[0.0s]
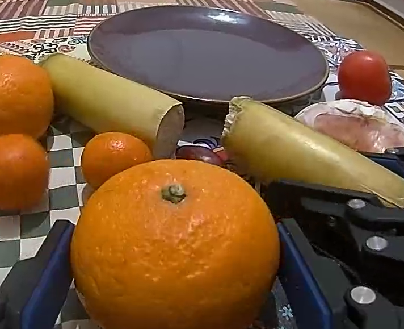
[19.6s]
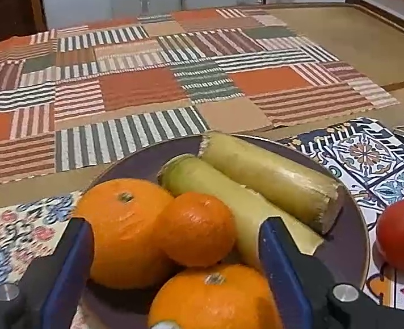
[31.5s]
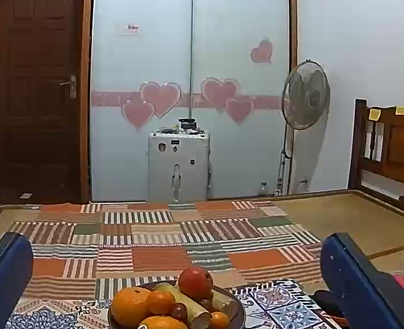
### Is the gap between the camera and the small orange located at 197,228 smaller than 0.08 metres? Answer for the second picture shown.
Nope

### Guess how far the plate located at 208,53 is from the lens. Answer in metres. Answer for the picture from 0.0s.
0.287

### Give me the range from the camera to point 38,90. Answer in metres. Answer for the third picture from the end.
0.170

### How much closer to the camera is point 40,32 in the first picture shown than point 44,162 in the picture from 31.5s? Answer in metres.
1.999

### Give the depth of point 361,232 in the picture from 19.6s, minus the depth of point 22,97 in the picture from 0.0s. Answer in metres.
0.050

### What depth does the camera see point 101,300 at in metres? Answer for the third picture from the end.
0.086

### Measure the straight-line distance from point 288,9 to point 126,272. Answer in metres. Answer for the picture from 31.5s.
2.269

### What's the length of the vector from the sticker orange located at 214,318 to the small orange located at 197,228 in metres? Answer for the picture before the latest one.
0.041

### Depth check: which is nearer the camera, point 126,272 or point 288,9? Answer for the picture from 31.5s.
point 126,272

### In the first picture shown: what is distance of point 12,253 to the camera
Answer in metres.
0.132

